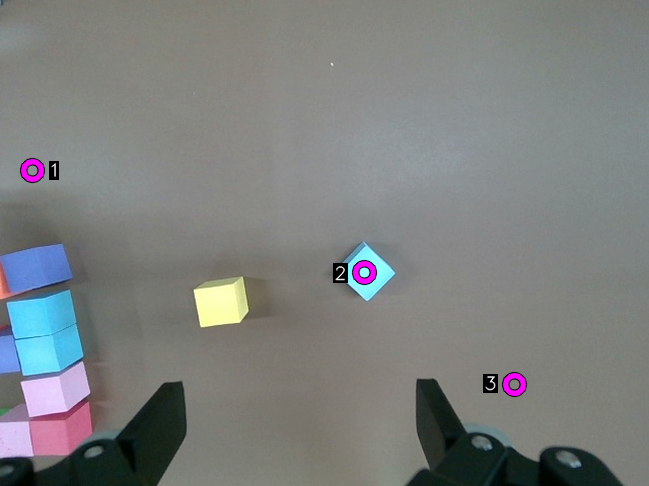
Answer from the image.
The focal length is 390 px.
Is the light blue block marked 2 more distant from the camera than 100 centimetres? no
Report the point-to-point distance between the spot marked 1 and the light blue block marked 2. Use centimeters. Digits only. 56.3
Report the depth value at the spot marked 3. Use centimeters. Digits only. 64.7
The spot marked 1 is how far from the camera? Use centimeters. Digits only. 63.5
